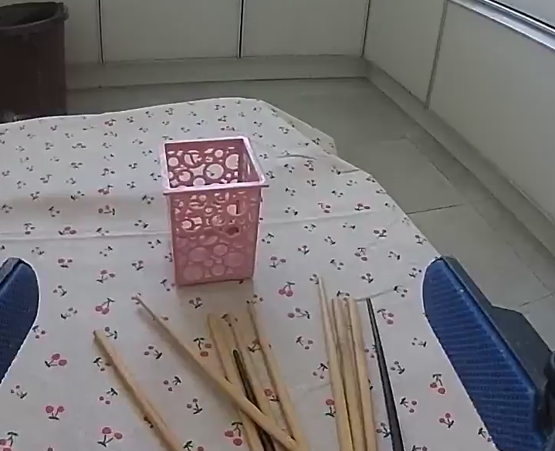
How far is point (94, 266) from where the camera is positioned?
1.334 feet

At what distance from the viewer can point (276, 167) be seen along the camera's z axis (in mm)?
546

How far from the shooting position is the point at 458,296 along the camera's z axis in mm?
99

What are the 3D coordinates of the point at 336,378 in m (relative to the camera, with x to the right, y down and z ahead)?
(0.044, 0.114, 0.337)

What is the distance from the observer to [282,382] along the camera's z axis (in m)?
0.33

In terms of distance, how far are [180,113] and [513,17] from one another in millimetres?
687

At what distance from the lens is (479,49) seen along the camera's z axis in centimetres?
93.1

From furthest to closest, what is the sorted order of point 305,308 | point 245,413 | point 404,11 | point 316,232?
point 404,11 → point 316,232 → point 305,308 → point 245,413

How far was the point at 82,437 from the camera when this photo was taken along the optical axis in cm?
27.9

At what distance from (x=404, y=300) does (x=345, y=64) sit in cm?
121.2

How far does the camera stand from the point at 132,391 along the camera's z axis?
31.4cm

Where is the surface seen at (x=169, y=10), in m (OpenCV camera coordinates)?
(-0.297, -0.589, 1.196)

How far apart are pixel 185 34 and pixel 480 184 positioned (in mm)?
897

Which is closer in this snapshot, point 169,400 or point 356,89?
point 169,400

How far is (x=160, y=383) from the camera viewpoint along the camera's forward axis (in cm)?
32.4

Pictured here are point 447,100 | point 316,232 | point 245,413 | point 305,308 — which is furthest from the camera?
point 447,100

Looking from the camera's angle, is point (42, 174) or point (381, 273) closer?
point (381, 273)

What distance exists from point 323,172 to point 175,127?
0.20 meters

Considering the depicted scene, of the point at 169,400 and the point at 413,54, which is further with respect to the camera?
the point at 413,54

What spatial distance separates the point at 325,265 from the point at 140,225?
0.18m

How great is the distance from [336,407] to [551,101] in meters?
0.73

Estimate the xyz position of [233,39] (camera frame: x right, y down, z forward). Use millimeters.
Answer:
(-125, -539, 1311)

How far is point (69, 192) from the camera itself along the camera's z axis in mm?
471
